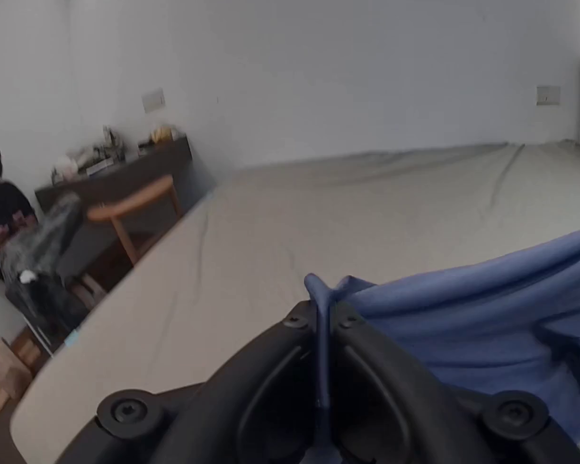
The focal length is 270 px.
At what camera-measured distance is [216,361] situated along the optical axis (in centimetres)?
45.4

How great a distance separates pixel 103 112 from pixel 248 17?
48.27 inches

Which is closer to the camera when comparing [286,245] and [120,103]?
[286,245]

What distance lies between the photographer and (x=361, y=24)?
35.49 inches

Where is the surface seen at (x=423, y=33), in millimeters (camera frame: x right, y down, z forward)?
(574, -856, 850)

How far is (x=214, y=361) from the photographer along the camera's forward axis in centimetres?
45.5

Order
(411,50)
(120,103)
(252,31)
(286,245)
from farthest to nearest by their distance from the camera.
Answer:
(120,103) → (252,31) → (411,50) → (286,245)

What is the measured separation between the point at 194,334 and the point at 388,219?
570mm

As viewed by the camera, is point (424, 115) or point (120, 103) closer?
point (424, 115)

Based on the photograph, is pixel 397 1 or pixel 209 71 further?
pixel 209 71

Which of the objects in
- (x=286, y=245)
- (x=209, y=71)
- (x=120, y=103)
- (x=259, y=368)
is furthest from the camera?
(x=120, y=103)

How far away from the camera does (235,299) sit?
1.923 feet

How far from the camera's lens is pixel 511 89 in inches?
33.60

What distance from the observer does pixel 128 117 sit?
1.44m

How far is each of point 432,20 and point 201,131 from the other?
1309 millimetres

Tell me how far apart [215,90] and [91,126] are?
1.15 m

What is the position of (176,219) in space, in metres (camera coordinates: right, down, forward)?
(-0.587, -0.047, 1.329)

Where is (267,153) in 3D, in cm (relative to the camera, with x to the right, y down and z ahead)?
(-12.4, -40.4, 135.7)

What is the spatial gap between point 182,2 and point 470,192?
1.62 meters

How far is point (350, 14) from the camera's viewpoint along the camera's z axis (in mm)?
886

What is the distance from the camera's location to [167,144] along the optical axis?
128.5cm

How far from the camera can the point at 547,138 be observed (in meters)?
0.91

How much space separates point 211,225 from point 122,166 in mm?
527
